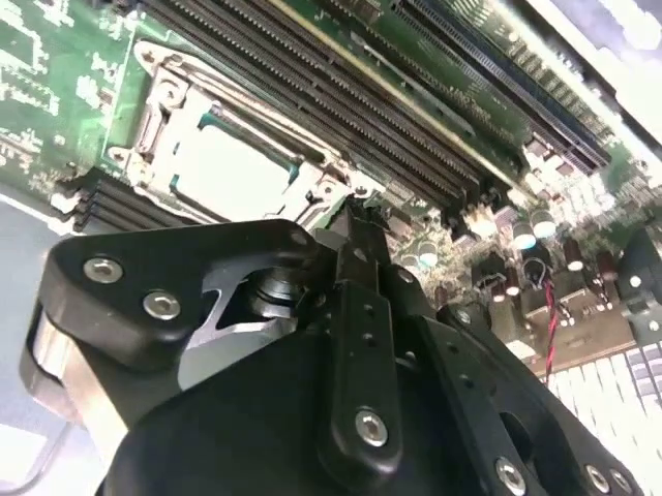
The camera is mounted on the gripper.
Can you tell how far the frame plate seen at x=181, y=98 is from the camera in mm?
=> 149 millimeters
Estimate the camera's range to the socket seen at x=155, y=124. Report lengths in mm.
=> 160 millimeters
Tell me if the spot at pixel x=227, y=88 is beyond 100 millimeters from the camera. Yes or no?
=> yes
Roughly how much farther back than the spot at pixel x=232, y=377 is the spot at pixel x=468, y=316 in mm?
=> 50 millimeters
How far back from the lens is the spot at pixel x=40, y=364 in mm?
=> 74 millimeters
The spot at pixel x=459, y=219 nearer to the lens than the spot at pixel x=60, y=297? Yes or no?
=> no
